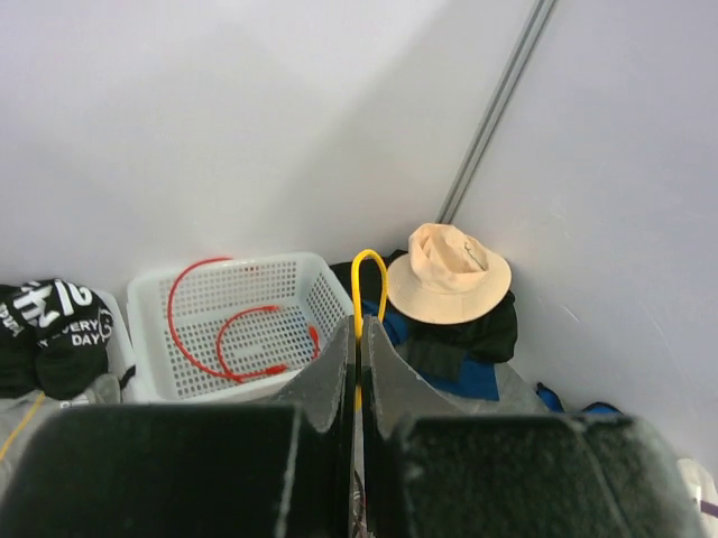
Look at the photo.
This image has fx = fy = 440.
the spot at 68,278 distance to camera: 657 millimetres.
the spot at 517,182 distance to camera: 903 millimetres.
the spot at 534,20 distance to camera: 795 millimetres.
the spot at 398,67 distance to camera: 724 millimetres.
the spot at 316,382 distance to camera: 87 millimetres.
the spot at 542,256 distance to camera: 886 millimetres.
